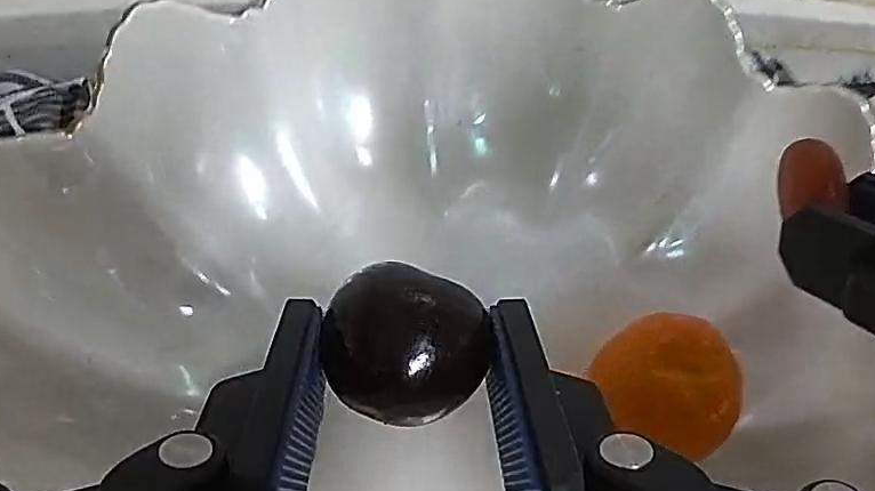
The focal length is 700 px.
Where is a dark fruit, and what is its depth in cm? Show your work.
Location: (409, 341)
Edge pixels: (376, 419), (432, 274)
Apparent span = √((432 - 376)² + (419 - 274)²) = 155 px
True span ≈ 2.6 cm
Depth = focal length · true span / apparent span = 700 · 2.6 / 155 = 11.7 cm
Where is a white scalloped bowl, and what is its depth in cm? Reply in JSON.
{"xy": [504, 130], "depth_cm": 22.9}
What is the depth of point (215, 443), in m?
0.078
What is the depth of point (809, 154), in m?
0.136
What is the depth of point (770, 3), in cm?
25.8
